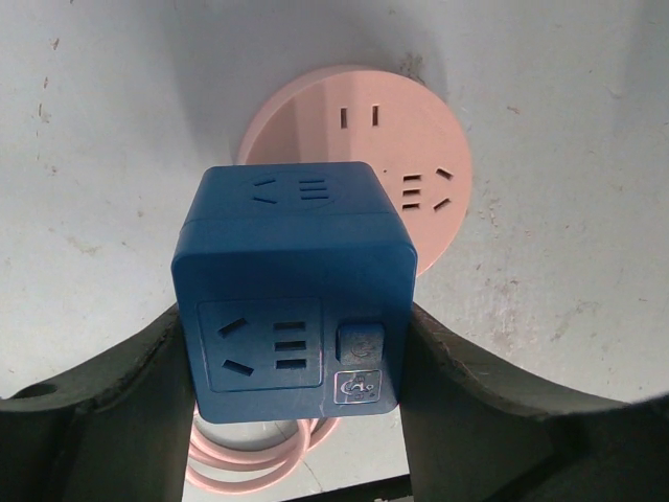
With focus locked on the blue cube-shaped plug adapter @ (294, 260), does the pink round socket sit behind the focus or in front of the focus?
Answer:
Behind the focus.
If the camera's view of one object were obstructed by the other after lining them up, which would be getting obstructed, the blue cube-shaped plug adapter or the pink round socket?
Answer:
The pink round socket.
